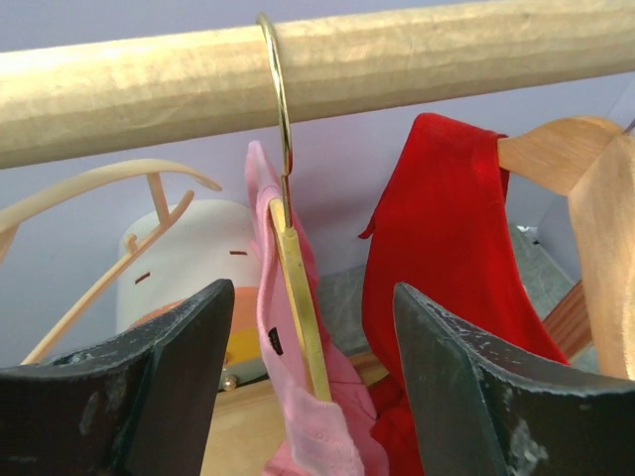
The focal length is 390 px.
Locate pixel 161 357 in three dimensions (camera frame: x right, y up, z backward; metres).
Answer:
(-0.035, -0.027, -0.088)

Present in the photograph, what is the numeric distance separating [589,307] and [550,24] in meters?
0.150

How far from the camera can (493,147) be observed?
272 millimetres

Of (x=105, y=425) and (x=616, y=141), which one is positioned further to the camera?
(x=616, y=141)

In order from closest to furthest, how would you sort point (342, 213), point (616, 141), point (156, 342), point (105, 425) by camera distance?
1. point (105, 425)
2. point (156, 342)
3. point (616, 141)
4. point (342, 213)

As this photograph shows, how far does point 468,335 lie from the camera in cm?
9.9

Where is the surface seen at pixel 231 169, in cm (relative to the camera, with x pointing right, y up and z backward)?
(-11.3, 9.5, -51.7)

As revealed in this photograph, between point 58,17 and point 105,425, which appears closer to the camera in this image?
point 105,425

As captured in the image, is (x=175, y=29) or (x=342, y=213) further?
(x=342, y=213)

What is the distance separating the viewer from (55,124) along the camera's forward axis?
0.096 metres

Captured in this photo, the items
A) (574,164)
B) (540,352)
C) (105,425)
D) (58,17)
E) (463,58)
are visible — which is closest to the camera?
(105,425)

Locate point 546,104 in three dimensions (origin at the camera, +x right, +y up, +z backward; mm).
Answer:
(354, 210, -592)

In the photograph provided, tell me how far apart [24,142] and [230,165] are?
424mm

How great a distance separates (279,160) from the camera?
52.8cm

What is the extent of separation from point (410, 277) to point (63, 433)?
1.335 feet

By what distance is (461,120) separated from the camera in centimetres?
57.5

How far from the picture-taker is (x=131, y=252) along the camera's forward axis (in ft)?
1.626

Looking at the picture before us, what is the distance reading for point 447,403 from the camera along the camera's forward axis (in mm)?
97

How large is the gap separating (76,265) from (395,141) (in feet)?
1.603

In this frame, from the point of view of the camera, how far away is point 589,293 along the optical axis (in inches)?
7.88

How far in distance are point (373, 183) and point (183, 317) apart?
53.8 centimetres

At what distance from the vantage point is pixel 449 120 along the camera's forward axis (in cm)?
34.2

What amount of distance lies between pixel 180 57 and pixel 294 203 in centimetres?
49.8
